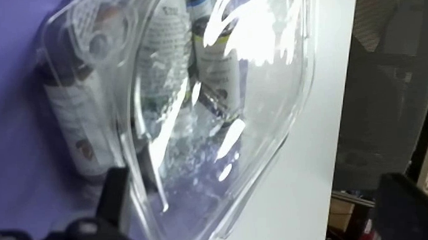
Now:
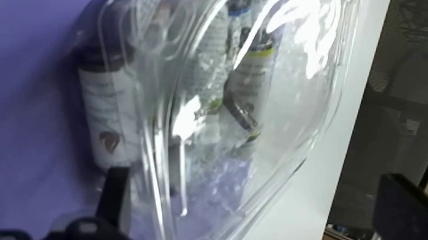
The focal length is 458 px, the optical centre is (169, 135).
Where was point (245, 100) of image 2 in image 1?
[216, 86]
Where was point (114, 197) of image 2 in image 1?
on the gripper
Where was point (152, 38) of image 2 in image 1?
[101, 48]
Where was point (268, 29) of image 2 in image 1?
[228, 14]
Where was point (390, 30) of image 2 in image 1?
out of view
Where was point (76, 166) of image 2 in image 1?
[60, 176]
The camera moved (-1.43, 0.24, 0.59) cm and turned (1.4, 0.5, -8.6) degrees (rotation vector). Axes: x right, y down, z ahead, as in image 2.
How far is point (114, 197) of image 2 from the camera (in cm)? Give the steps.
In image 1: it moves with the camera, so can't triangulate
Estimated depth ≈ 13.3 cm
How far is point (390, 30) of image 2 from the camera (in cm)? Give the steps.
In image 1: out of view, so can't triangulate
Estimated depth ≈ 70.5 cm
